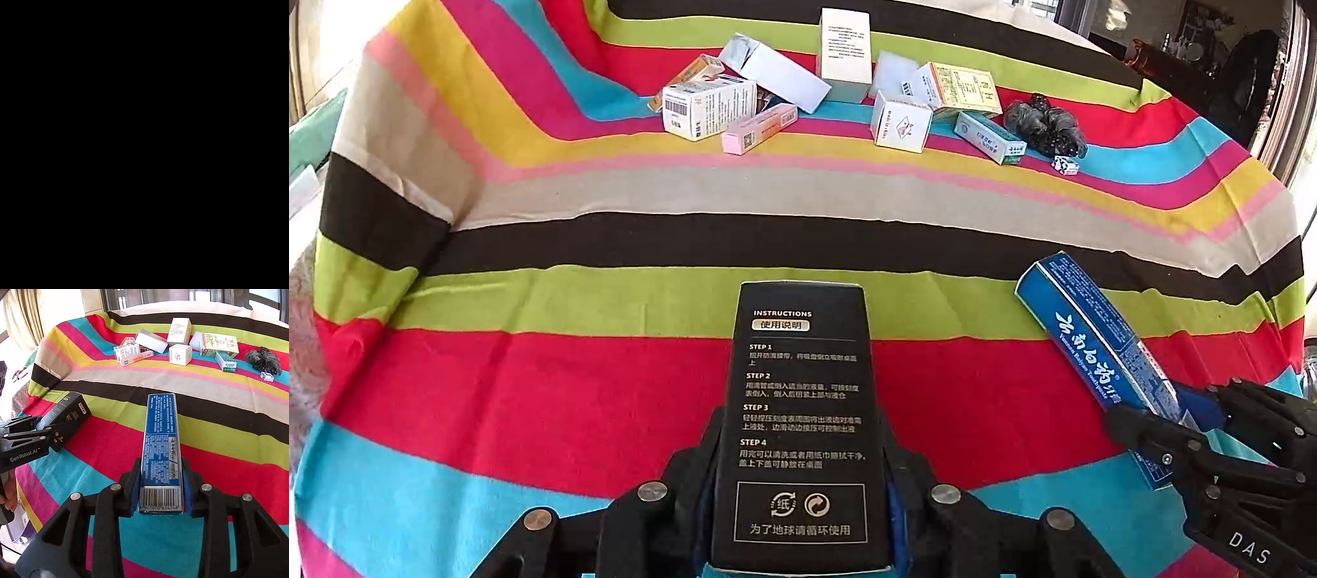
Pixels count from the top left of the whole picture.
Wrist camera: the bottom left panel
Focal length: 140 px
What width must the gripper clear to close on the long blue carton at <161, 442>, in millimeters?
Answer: 31
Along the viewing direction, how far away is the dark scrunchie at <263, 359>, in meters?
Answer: 0.236
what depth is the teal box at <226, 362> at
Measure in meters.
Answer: 0.235
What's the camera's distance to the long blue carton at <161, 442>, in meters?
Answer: 0.116
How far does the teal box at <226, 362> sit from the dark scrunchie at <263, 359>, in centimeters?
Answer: 12.4
